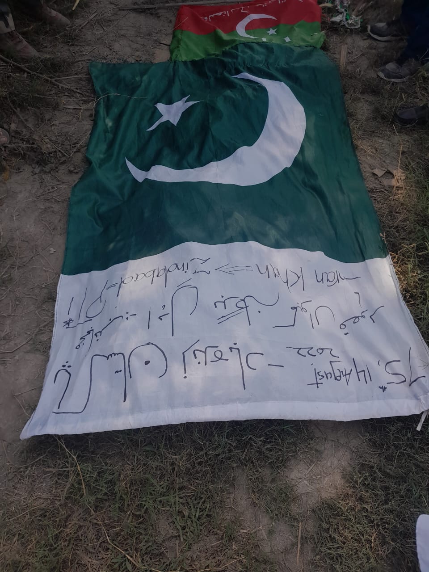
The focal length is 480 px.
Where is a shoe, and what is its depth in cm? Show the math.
Location: (399, 70)
Edge pixels: (377, 75), (420, 65)
Apparent span = sqrt((420 - 377)**2 + (75 - 65)**2) = 44 px
Physical span ~ 19.0 cm
Distance = focal length * physical span / apparent span = 480 * 19.0 / 44 = 207.3 cm
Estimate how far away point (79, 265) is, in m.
1.594
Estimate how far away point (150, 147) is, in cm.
177.6
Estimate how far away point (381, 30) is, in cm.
225.9
